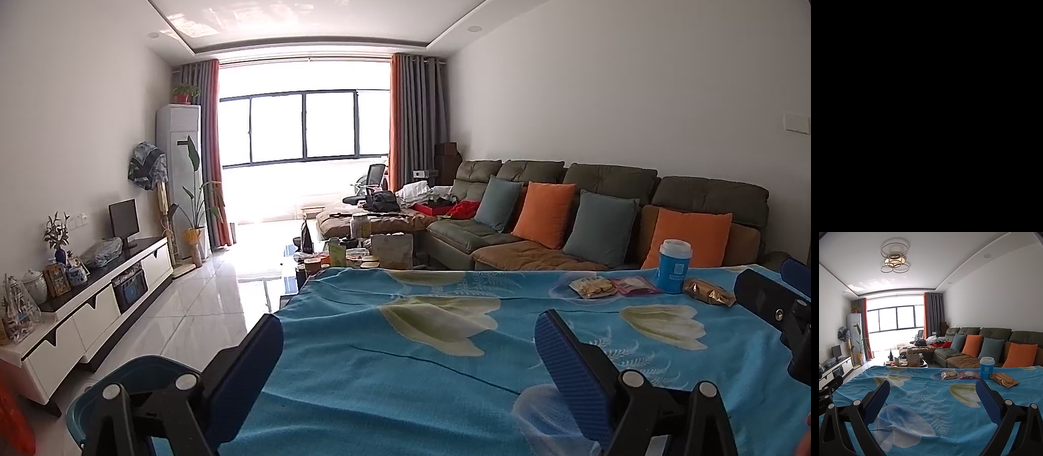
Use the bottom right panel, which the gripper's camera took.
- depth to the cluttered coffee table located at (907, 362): 120 cm
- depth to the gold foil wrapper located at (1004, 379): 28 cm
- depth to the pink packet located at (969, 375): 38 cm
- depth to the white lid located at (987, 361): 34 cm
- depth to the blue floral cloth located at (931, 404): 24 cm
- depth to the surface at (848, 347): 255 cm
